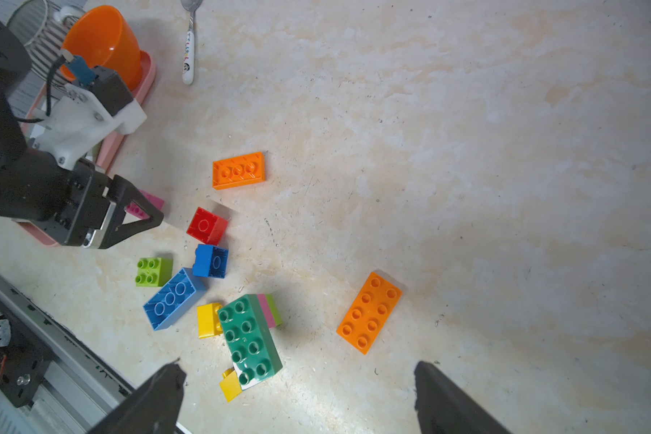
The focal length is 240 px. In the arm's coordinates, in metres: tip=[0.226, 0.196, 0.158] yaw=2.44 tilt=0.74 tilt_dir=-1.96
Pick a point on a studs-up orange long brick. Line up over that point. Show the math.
Studs-up orange long brick: at (369, 312)
Where the gripper would land: (340, 325)
Gap right in the picture ≈ 0.026 m
Gap up in the picture ≈ 0.011 m
Picture right, in the arm's axes = (cos(yaw), sin(yaw)) = (cos(2.44), sin(2.44)) = (-0.764, 0.645)
Picture up, in the arm's axes = (-sin(yaw), cos(yaw)) = (-0.645, -0.764)
Move = gap right * picture right + gap up * picture up = 0.026 * (-0.764, 0.645) + 0.011 * (-0.645, -0.764) = (-0.027, 0.008) m
Goal = tip + move = (0.226, 0.196) + (-0.027, 0.008) = (0.199, 0.204) m
Length of the move = sqrt((-0.027)^2 + 0.008^2) = 0.028 m
Lined up to begin with (within 0.02 m)? 0.028 >= 0.02, so no
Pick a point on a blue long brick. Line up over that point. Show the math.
Blue long brick: at (174, 298)
Where the gripper would land: (340, 325)
Gap right in the picture ≈ -0.179 m
Gap up in the picture ≈ 0.019 m
Picture right, in the arm's axes = (cos(yaw), sin(yaw)) = (cos(2.44), sin(2.44)) = (-0.764, 0.645)
Picture up, in the arm's axes = (-sin(yaw), cos(yaw)) = (-0.645, -0.764)
Move = gap right * picture right + gap up * picture up = -0.179 * (-0.764, 0.645) + 0.019 * (-0.645, -0.764) = (0.125, -0.130) m
Goal = tip + move = (0.226, 0.196) + (0.125, -0.130) = (0.351, 0.066) m
Length of the move = sqrt(0.125^2 + (-0.130)^2) = 0.180 m
Lined up to begin with (within 0.02 m)? 0.180 >= 0.02, so no
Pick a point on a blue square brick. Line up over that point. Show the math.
Blue square brick: at (211, 260)
Where the gripper would land: (340, 325)
Gap right in the picture ≈ -0.132 m
Gap up in the picture ≈ 0.056 m
Picture right, in the arm's axes = (cos(yaw), sin(yaw)) = (cos(2.44), sin(2.44)) = (-0.764, 0.645)
Picture up, in the arm's axes = (-sin(yaw), cos(yaw)) = (-0.645, -0.764)
Move = gap right * picture right + gap up * picture up = -0.132 * (-0.764, 0.645) + 0.056 * (-0.645, -0.764) = (0.065, -0.128) m
Goal = tip + move = (0.226, 0.196) + (0.065, -0.128) = (0.291, 0.068) m
Length of the move = sqrt(0.065^2 + (-0.128)^2) = 0.144 m
Lined up to begin with (within 0.02 m)? 0.144 >= 0.02, so no
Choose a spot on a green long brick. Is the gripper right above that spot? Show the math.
Green long brick: at (249, 334)
Where the gripper would land: (340, 325)
Gap right in the picture ≈ -0.069 m
Gap up in the picture ≈ -0.005 m
Picture right, in the arm's axes = (cos(yaw), sin(yaw)) = (cos(2.44), sin(2.44)) = (-0.764, 0.645)
Picture up, in the arm's axes = (-sin(yaw), cos(yaw)) = (-0.645, -0.764)
Move = gap right * picture right + gap up * picture up = -0.069 * (-0.764, 0.645) + (-0.005) * (-0.645, -0.764) = (0.056, -0.041) m
Goal = tip + move = (0.226, 0.196) + (0.056, -0.041) = (0.282, 0.155) m
Length of the move = sqrt(0.056^2 + (-0.041)^2) = 0.069 m
Lined up (within 0.02 m)? 0.069 >= 0.02, so no
